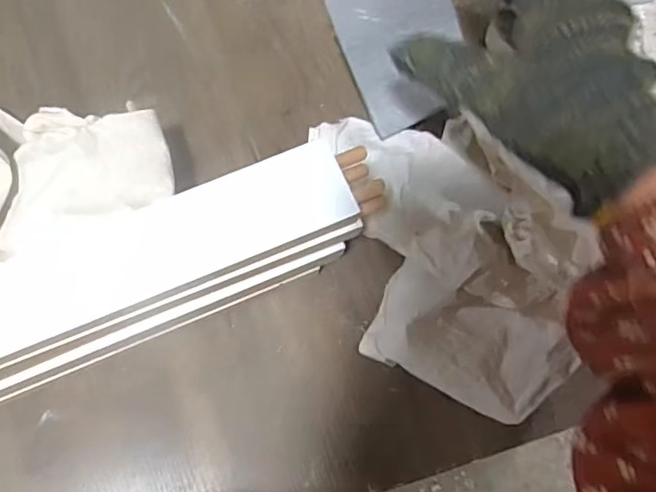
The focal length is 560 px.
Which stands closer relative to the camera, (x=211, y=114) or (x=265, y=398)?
(x=265, y=398)

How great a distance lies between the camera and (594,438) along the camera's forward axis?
0.295m

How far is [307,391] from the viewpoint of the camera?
36.8 cm

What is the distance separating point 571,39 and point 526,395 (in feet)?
0.656

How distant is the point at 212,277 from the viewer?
0.285 metres

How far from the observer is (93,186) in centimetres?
33.4

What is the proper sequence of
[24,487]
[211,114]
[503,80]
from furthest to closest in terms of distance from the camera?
[211,114] > [24,487] > [503,80]

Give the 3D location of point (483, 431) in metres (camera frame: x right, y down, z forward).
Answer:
(0.098, 0.122, 0.377)

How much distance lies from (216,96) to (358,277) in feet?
0.567

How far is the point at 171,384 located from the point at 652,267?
0.268 m

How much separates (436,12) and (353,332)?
20.7 cm

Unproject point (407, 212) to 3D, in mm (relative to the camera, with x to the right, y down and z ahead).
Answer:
(47, -19, 373)

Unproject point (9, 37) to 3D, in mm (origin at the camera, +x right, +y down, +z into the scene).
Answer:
(-248, -161, 421)

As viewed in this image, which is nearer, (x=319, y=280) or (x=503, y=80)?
(x=503, y=80)

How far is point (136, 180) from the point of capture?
342 mm

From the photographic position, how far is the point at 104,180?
33.6 cm

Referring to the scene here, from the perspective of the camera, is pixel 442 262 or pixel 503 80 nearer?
pixel 503 80

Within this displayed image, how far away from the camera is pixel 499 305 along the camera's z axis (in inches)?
14.75

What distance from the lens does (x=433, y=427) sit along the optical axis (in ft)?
1.219

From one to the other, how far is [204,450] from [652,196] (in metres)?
0.274

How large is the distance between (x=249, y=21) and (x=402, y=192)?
18.6 cm

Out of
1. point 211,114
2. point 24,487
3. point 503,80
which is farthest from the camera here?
point 211,114

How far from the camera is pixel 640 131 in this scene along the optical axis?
0.267 metres
